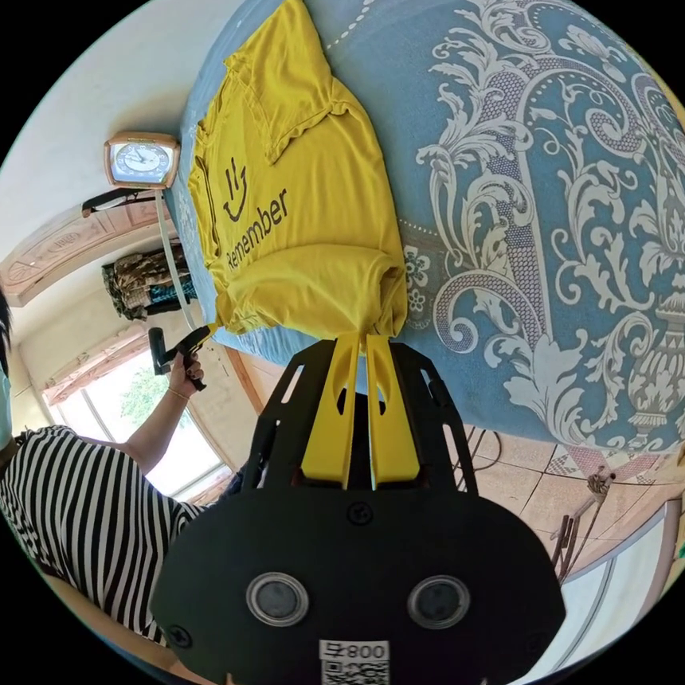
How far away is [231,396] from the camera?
3.516 meters

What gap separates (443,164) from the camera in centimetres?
13.3

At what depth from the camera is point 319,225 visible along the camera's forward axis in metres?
0.257

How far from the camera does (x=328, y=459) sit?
0.208ft

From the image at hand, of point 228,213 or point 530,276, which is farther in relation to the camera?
point 228,213

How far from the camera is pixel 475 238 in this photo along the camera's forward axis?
144mm

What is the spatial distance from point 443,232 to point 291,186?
222mm

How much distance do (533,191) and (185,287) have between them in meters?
3.030

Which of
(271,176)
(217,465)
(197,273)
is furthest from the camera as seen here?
(217,465)

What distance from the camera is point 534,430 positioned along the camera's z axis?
154 mm

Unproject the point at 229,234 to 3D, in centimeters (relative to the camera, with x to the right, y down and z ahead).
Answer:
(-27.3, -25.4, 46.1)

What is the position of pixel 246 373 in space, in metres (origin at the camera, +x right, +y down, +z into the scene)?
(-1.640, 0.529, 3.600)

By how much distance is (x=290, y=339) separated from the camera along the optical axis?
43.8 centimetres

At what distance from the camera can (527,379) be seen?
0.147 metres

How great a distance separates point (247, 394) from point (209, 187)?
148.03 inches

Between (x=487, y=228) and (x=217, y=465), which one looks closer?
(x=487, y=228)

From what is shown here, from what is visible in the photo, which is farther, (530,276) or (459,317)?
(459,317)

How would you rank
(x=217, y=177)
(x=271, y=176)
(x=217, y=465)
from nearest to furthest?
(x=271, y=176)
(x=217, y=177)
(x=217, y=465)

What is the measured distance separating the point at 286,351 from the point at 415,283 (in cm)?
34.1

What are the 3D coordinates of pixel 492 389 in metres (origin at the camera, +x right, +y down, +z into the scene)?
(0.140, 0.045, 0.177)

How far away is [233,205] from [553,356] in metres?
0.577

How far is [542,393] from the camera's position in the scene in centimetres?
13.9

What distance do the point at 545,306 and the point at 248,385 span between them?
4049 mm
